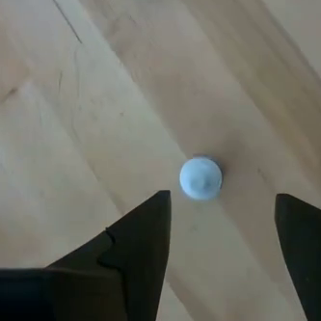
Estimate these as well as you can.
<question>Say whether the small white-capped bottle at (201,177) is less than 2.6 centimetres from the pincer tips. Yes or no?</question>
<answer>yes</answer>
